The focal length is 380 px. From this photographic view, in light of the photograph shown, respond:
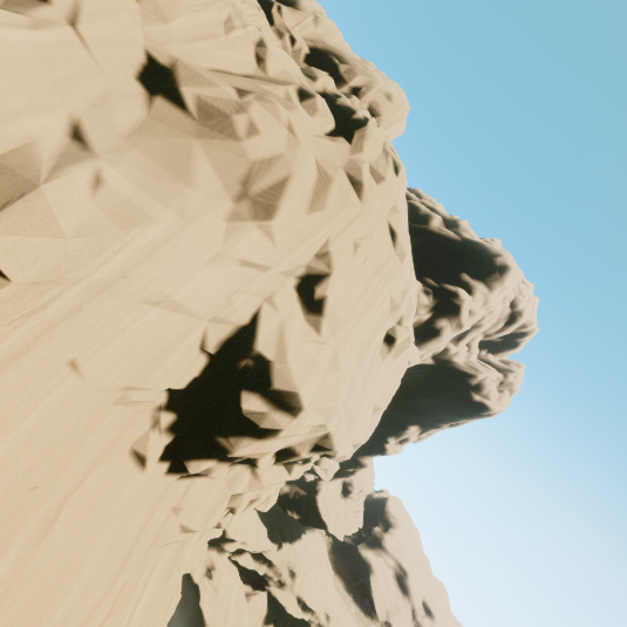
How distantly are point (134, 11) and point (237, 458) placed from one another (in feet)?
38.0

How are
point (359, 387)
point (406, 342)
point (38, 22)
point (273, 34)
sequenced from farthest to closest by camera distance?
point (273, 34) → point (406, 342) → point (359, 387) → point (38, 22)

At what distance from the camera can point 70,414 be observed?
22.0ft

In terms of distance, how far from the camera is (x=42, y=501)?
6948 millimetres

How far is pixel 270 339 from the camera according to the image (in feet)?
33.0

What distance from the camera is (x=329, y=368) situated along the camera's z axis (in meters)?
11.6

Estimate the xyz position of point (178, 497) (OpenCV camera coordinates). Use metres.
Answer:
(-3.73, 5.09, 10.37)

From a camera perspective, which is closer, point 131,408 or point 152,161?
point 152,161

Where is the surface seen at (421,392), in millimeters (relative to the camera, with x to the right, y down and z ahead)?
(11048, 8019, 39004)

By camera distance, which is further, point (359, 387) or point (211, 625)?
point (211, 625)

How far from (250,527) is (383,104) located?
40.4 metres

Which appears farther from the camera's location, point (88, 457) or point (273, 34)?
point (273, 34)

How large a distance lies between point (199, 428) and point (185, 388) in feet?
4.39

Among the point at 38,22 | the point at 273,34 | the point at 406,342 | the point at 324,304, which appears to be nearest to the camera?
the point at 38,22

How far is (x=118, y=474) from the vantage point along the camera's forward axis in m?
8.67

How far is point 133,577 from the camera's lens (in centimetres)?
952

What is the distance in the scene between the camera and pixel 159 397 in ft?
29.2

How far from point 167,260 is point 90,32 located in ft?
16.6

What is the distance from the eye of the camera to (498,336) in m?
40.4

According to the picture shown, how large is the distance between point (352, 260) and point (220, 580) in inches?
1411

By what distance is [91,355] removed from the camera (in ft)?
21.4

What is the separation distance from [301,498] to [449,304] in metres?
31.4

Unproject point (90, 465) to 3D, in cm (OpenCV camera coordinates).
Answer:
(-473, 323, 787)
